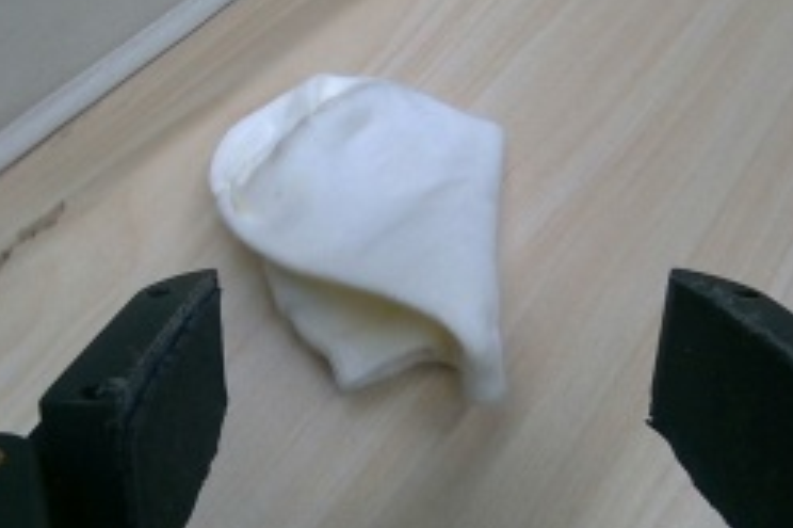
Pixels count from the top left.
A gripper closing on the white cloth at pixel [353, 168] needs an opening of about 64 millimeters.
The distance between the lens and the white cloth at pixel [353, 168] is 188 millimeters.
